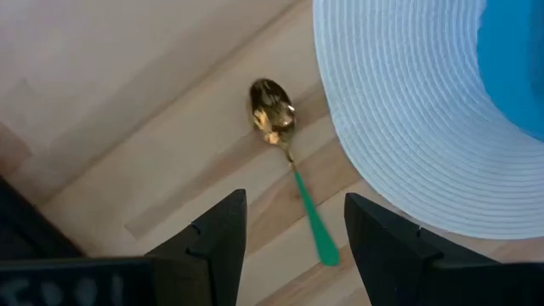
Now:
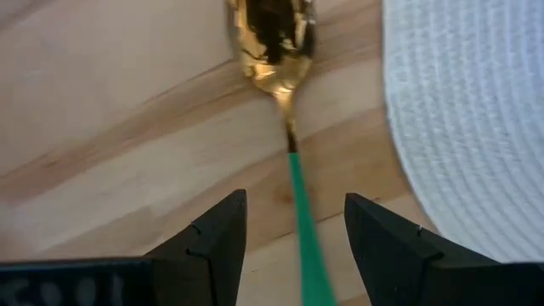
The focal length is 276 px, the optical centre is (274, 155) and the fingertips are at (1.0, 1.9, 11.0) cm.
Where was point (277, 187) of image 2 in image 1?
[290, 191]
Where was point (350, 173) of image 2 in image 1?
[328, 175]
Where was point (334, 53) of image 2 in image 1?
[305, 118]
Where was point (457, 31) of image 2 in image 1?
[363, 94]
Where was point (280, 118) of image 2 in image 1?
[283, 155]
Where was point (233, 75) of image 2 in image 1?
[254, 139]
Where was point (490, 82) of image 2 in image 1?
[386, 115]
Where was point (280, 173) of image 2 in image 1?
[291, 183]
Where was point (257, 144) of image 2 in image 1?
[274, 172]
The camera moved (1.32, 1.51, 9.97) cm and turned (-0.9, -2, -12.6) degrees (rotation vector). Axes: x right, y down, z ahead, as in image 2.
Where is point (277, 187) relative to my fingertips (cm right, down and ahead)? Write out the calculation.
Match in image 1: (290, 191)
Lens distortion: small
Corrected for the turn = (290, 191) rotated by (0.9, 2, 12.6) degrees = (292, 190)
Parallax in x = 292 - 277 = 15 px
Pixels from centre = 292 - 274 = 18 px
Depth = (focal length * move right - pixels from centre * move ahead) / parallax = (276 * 1.32 - 18 * 9.97) / 15 = (364.32 - 179.46) / 15 = 184.86 / 15 = 12.3 cm
Right of the camera = (x - centre x) * depth / focal length = (277 - 274) * 12.3 / 276 = 0.1 cm
Down from the camera = (y - centre y) * depth / focal length = (187 - 155) * 12.3 / 276 = 1.4 cm
From the fingertips = (right, down, depth) - fingertips = (0.1, 1.4, 12.3) - (1.0, 1.9, 11.0) = (-0.9, -0.5, 1.3) cm
Between the fingers? maybe
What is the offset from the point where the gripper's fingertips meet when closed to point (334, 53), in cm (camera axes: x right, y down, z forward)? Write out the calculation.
Match in image 1: (305, 118)
Lens distortion: small
Corrected for the turn = (305, 118) rotated by (0.9, 2, 12.6) degrees = (323, 122)
Parallax in y = 122 - 53 = 69 px
Pixels from centre = 122 - 155 = -33 px
Depth = (focal length * move down - pixels from centre * move ahead) / parallax = (276 * 1.51 - (-33) * 9.97) / 69 = (416.76 - (-329.01)) / 69 = 745.77 / 69 = 10.8 cm
Right of the camera = (x - centre x) * depth / focal length = (334 - 274) * 10.8 / 276 = 2.3 cm
Down from the camera = (y - centre y) * depth / focal length = (53 - 155) * 10.8 / 276 = -4.0 cm
From the fingertips = (right, down, depth) - fingertips = (2.3, -4.0, 10.8) - (1.0, 1.9, 11.0) = (1.3, -5.9, -0.2) cm
Between the fingers? no
